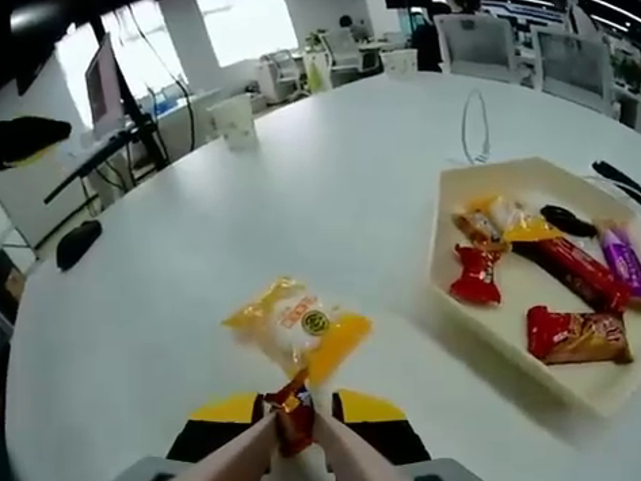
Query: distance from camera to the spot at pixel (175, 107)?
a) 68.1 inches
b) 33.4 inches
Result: a
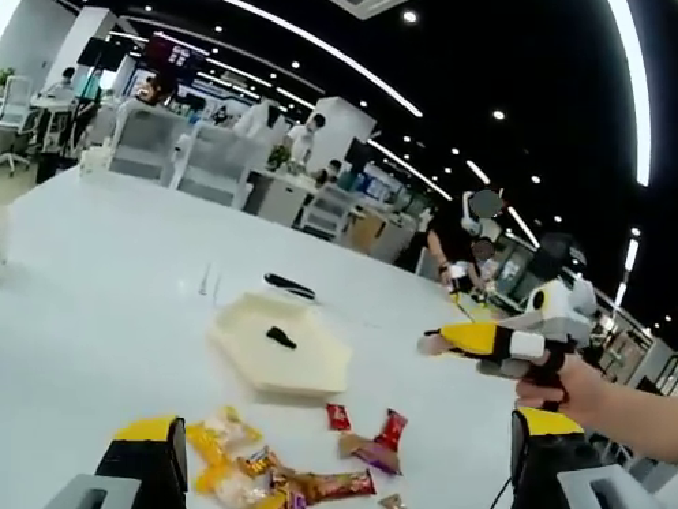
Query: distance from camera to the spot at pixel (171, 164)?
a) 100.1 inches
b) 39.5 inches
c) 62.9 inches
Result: c
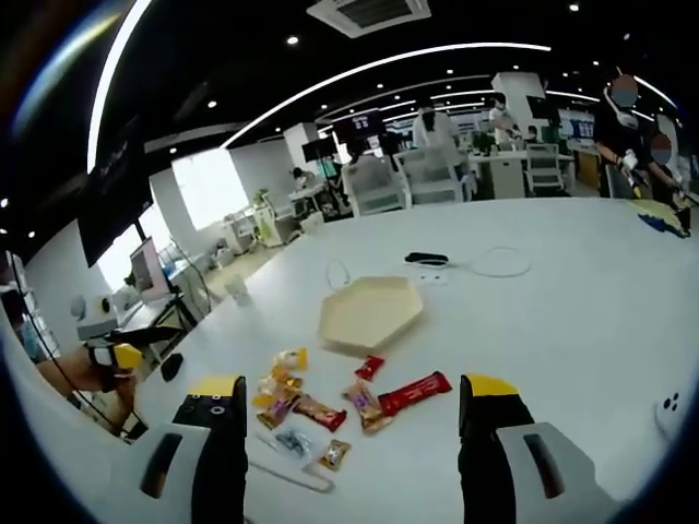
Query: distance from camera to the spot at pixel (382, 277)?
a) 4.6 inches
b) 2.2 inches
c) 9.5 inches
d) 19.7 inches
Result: d
